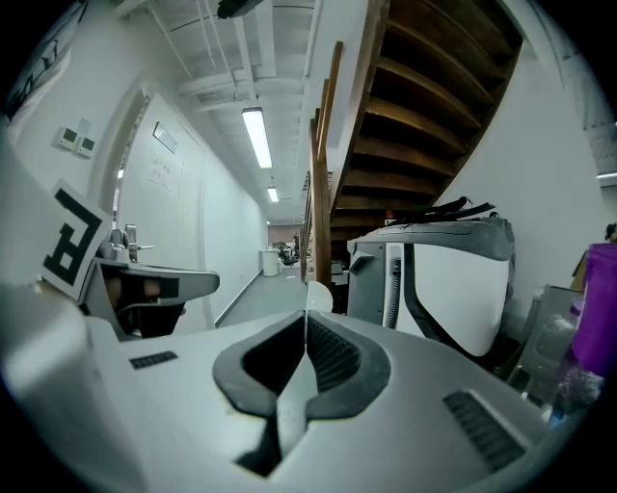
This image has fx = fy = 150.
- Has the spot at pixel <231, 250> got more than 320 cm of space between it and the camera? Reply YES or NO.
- NO
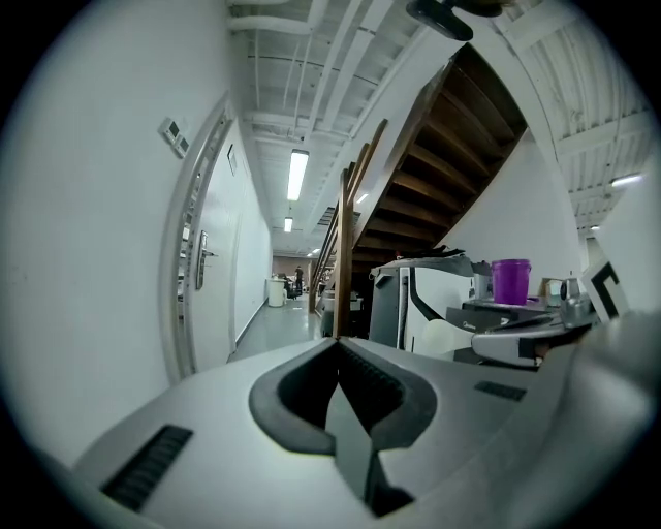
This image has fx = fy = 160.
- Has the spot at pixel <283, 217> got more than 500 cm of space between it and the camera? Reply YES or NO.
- NO
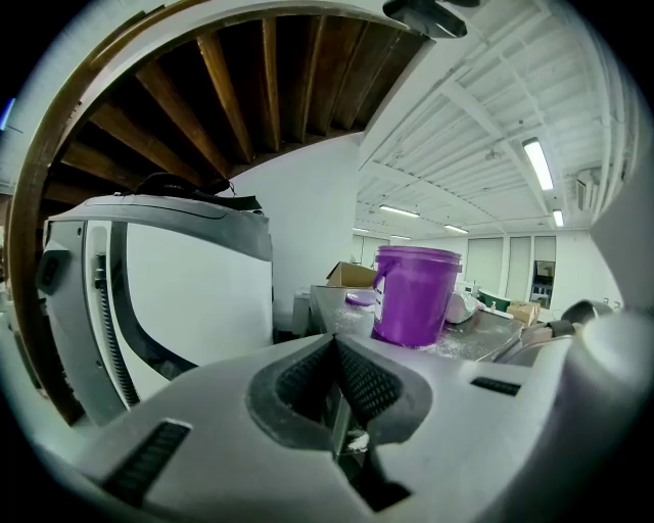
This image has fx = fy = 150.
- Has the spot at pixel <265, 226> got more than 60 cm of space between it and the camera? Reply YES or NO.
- NO
